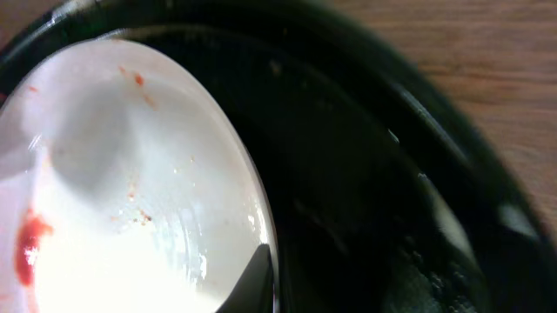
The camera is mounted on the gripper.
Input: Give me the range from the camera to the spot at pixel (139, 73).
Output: About 0.137 metres.
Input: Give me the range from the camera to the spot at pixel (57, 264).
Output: About 0.154 metres.
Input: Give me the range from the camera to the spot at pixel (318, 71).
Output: About 0.109 metres.
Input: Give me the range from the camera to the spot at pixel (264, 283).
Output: About 0.067 metres.
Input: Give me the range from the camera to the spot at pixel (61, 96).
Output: About 0.152 metres.
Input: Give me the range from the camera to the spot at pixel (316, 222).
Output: About 0.110 metres.
